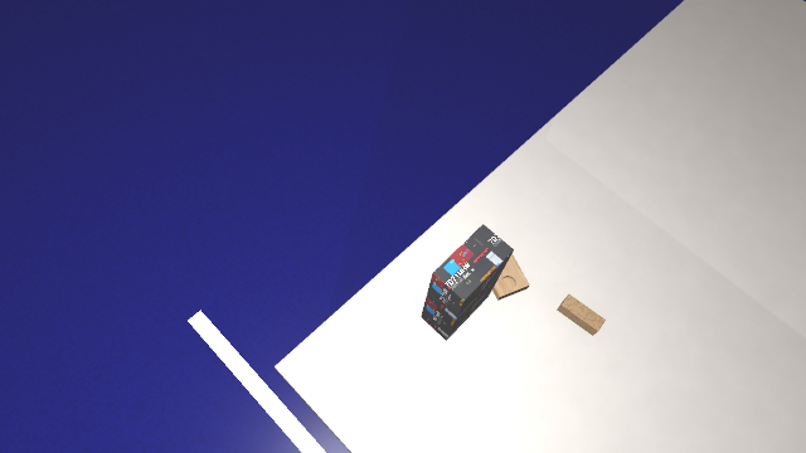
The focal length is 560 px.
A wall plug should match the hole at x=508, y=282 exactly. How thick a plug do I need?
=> 1.2 in.
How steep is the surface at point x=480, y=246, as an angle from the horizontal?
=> 0 degrees.
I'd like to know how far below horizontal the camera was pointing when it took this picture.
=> 62 degrees.
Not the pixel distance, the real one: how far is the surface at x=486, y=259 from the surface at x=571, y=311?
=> 11.6 in.
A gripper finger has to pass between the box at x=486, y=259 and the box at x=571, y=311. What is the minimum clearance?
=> 5.7 in.
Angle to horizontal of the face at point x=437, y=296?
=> 90 degrees.
